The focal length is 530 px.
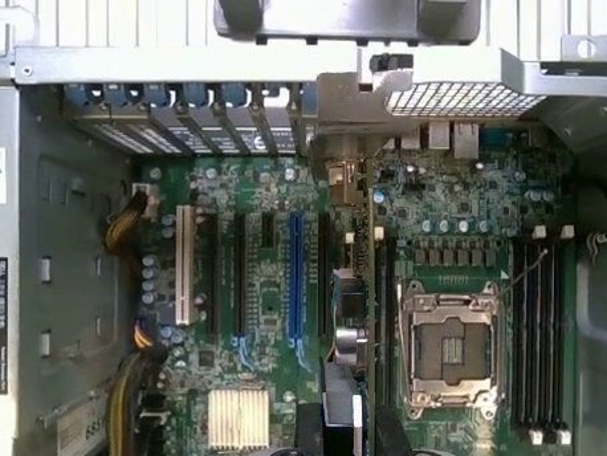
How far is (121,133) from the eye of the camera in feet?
1.04

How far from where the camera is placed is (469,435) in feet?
1.23

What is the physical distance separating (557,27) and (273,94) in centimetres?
26.3

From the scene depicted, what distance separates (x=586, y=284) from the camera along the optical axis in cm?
37.4

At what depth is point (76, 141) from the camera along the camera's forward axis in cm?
30.3

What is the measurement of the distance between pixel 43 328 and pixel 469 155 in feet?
0.93

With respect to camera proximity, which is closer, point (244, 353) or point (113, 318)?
point (113, 318)

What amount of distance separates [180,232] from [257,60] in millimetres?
169

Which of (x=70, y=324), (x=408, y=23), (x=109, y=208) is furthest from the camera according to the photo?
(x=408, y=23)

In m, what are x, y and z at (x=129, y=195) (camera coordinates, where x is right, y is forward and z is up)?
(-0.127, 0.383, 0.023)

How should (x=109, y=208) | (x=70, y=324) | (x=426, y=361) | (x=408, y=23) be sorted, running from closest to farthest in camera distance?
1. (x=70, y=324)
2. (x=109, y=208)
3. (x=426, y=361)
4. (x=408, y=23)

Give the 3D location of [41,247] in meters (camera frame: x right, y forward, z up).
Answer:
(-0.134, 0.267, -0.010)

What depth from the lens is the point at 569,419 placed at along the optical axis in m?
0.37

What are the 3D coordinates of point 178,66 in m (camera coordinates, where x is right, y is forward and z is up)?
(-0.057, 0.243, 0.073)

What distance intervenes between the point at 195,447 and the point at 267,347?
92mm

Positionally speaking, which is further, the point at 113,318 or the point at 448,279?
the point at 448,279

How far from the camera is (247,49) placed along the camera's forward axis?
243mm

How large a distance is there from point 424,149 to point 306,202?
0.301 ft

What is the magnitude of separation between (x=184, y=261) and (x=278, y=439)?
0.486 ft

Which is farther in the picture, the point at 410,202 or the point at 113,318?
the point at 410,202

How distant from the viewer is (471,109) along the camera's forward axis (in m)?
0.33

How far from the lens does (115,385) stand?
303 millimetres

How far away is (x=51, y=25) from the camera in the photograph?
1.360 feet
